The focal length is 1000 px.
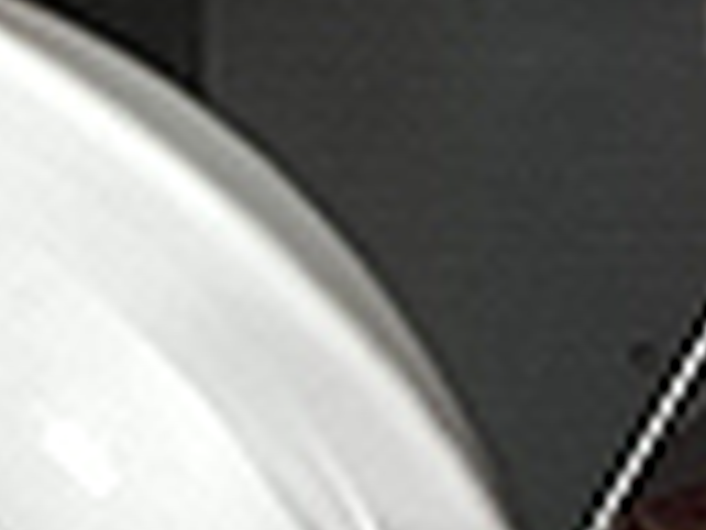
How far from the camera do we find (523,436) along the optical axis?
40.6 centimetres

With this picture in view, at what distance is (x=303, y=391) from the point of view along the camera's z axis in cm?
10.9

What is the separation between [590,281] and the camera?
1.334ft

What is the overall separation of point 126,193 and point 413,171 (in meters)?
0.328

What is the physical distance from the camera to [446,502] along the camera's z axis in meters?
0.106

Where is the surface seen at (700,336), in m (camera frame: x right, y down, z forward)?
(0.131, 0.027, 0.405)

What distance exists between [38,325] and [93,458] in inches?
0.86

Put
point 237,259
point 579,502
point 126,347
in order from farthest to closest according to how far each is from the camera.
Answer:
point 579,502
point 126,347
point 237,259

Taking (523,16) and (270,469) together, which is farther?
(523,16)

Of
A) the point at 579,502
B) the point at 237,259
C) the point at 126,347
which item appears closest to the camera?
the point at 237,259

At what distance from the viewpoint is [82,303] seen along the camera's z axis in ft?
0.447

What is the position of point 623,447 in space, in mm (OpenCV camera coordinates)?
(101, 69, 401)

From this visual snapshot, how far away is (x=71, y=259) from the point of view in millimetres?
116

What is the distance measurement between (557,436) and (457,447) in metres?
0.303

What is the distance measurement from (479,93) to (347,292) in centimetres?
32.9

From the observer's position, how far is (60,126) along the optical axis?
0.336 ft

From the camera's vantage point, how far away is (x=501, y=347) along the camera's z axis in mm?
411

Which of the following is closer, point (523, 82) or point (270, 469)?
point (270, 469)

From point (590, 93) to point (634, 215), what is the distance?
2.07 inches

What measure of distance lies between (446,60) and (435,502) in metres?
0.343

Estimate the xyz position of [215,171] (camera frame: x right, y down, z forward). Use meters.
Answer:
(-0.015, -0.010, 0.106)

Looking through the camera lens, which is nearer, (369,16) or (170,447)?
(170,447)

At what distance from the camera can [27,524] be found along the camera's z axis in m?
0.151
